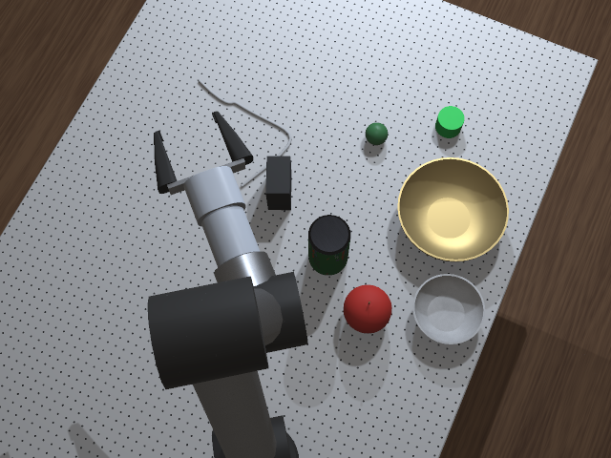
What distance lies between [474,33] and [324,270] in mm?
544

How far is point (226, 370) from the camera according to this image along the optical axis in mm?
757

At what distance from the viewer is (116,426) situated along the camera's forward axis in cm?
129.4

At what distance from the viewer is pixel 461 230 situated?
54.79 inches

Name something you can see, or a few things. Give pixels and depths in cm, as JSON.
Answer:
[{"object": "ball", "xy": [376, 134], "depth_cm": 141.5}, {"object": "bowl", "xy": [449, 308], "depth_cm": 134.7}]

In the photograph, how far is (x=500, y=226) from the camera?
1.360 m

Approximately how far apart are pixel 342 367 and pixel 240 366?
0.586 m

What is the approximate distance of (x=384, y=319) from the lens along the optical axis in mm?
1288

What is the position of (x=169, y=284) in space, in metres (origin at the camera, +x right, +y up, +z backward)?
(-0.227, -0.093, -1.369)

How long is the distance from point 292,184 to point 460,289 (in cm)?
33.8

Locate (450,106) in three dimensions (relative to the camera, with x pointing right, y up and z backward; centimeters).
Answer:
(25.3, 21.4, -143.5)

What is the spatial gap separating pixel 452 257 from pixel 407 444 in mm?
311

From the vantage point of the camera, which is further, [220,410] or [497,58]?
[497,58]

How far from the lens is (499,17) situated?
7.872ft

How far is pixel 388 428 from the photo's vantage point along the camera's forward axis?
50.76 inches

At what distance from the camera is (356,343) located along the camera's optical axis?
1.334 m

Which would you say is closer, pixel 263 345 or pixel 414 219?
pixel 263 345

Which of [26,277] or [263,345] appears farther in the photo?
[26,277]
